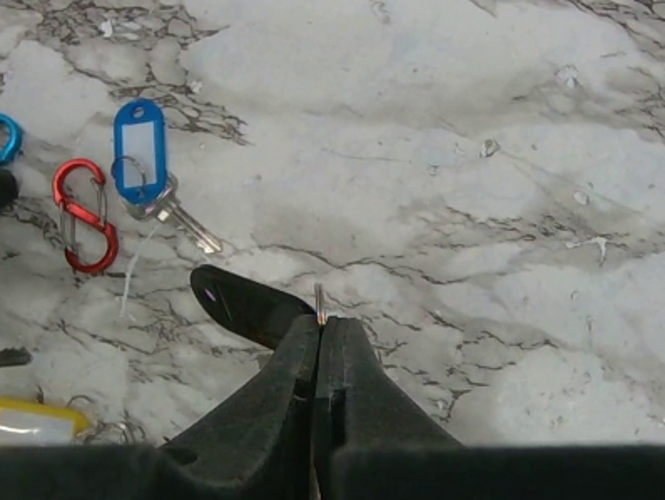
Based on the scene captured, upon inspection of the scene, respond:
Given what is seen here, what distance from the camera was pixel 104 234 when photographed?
11.17 inches

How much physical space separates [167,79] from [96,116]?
36 millimetres

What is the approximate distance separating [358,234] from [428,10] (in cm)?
10.5

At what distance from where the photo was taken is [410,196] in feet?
0.88

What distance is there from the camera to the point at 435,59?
280mm

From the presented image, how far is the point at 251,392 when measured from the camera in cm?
9.9

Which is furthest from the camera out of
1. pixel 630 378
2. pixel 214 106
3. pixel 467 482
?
pixel 214 106

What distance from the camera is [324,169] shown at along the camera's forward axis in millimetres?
276

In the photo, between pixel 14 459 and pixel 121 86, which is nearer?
pixel 14 459

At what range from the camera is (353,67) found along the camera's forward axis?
11.22 inches

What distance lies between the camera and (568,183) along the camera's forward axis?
259mm

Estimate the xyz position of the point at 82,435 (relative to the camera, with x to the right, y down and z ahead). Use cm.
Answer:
(-10.0, 7.4, 26.5)

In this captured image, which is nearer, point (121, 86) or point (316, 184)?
point (316, 184)

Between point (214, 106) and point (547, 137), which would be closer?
point (547, 137)

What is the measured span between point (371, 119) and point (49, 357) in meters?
0.17

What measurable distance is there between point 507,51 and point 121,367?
0.681ft

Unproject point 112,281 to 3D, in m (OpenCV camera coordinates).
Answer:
(-0.092, 0.013, 0.280)

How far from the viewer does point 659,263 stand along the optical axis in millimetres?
247

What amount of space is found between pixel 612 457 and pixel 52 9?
1.122ft

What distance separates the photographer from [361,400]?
0.307ft

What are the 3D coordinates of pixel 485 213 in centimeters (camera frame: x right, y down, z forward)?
(6.1, -1.5, 26.2)

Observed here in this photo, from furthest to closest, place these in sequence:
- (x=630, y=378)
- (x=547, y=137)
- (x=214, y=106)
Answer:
(x=214, y=106) > (x=547, y=137) > (x=630, y=378)

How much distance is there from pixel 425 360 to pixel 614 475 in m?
0.22
